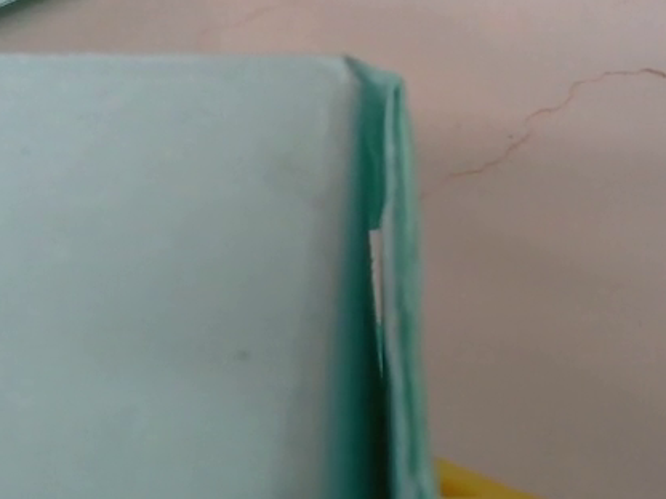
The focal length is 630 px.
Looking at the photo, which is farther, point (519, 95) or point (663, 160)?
point (519, 95)

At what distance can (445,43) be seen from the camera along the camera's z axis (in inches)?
9.21

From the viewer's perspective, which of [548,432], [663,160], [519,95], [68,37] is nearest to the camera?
[548,432]

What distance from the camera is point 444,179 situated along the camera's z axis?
0.672 ft

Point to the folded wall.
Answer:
(401, 359)

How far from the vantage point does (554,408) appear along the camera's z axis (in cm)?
16.3

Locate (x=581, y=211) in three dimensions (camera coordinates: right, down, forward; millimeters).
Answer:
(77, -12, 189)

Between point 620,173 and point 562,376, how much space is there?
7.0cm

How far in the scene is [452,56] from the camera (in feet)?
0.756

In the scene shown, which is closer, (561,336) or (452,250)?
(561,336)

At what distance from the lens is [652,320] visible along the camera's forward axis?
0.552 feet

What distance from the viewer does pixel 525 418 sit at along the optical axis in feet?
0.534

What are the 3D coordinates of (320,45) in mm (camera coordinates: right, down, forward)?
(-4, -80, 247)

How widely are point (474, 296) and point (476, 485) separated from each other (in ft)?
0.356

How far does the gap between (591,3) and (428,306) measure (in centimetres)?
13.6

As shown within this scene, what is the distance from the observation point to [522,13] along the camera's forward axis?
23.4 cm

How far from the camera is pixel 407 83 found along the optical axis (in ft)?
0.750

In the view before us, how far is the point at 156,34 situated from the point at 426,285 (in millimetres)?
166
